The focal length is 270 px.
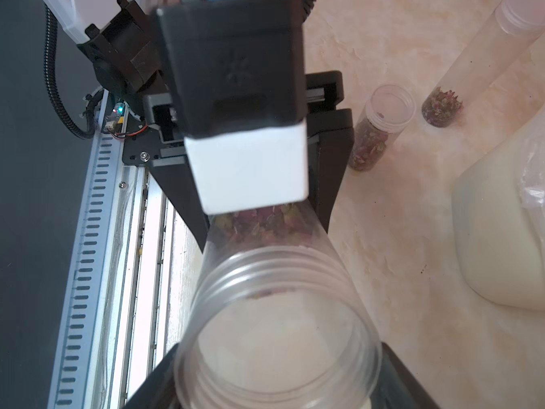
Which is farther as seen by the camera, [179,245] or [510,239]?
[179,245]

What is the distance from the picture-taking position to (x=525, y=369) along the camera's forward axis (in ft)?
1.103

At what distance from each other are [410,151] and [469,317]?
9.19 inches

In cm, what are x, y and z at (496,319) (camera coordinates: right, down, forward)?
(29.6, 14.2, 35.4)

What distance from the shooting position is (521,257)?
26.7 cm

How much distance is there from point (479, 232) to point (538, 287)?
80 mm

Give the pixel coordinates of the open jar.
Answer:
[277, 272]

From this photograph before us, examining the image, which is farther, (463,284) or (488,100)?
(488,100)

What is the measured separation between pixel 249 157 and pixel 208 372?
0.211ft

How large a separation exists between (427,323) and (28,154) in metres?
0.615

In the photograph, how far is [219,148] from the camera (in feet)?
0.220

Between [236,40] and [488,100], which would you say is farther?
[488,100]

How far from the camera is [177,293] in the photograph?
36.1 cm

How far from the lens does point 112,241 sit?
38.1 centimetres

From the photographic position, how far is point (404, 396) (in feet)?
0.226

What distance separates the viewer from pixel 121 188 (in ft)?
1.318

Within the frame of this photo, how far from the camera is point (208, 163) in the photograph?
6.9 cm

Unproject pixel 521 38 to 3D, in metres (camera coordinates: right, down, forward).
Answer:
(0.272, -0.168, 0.291)
